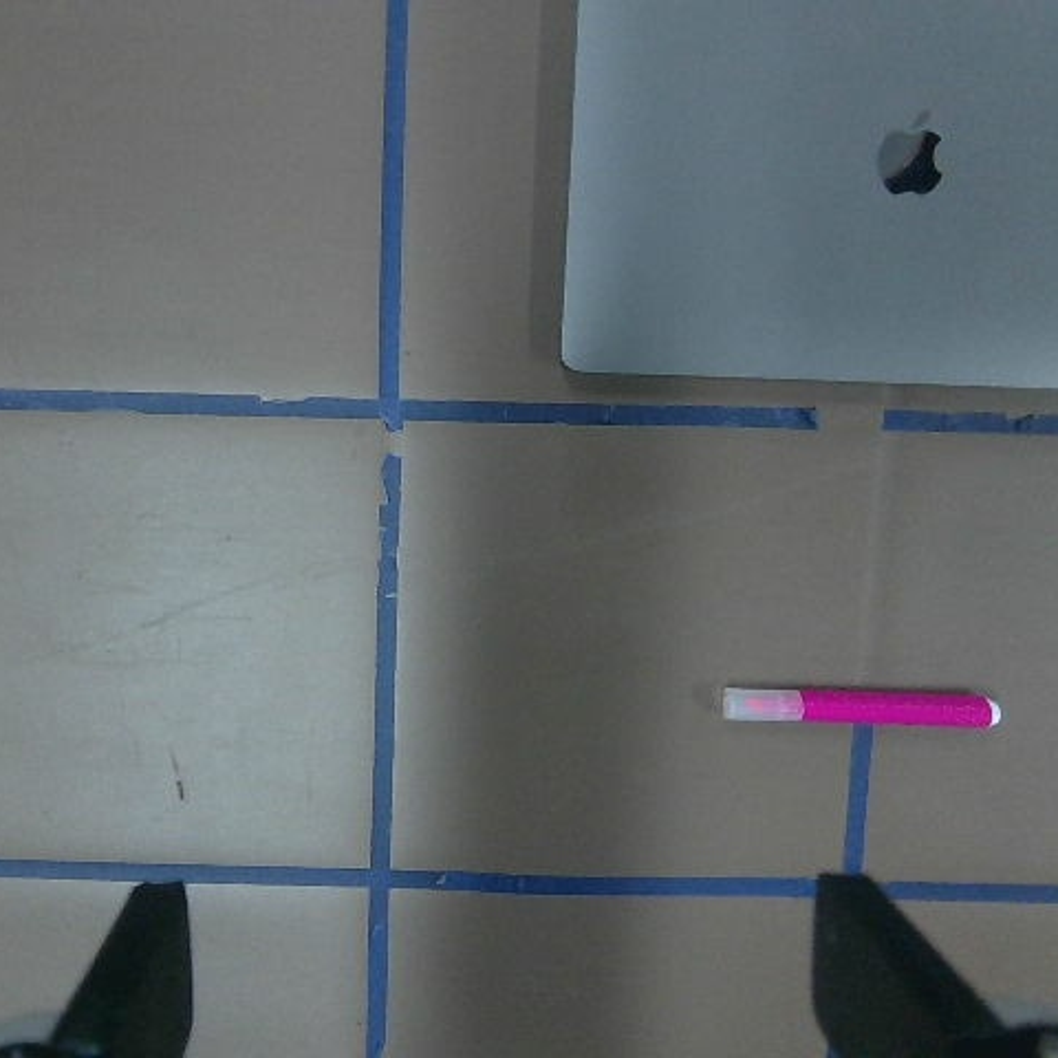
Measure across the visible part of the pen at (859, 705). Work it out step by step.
Actual span ≈ 13.3 cm
Edges: (723, 702), (999, 710)
Span in the image = sqrt((999 - 723)^2 + (710 - 702)^2) = 276 px
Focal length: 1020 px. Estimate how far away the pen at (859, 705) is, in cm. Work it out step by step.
Distance from the camera = focal length * actual span / span in the image = 1020 * 13.3 / 276 = 49.2 cm
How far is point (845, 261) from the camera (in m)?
0.478
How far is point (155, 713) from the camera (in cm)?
51.8
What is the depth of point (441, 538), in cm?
50.5
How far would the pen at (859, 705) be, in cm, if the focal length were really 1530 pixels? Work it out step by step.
Distance from the camera = focal length * actual span / span in the image = 1530 * 13.3 / 276 = 73.7 cm
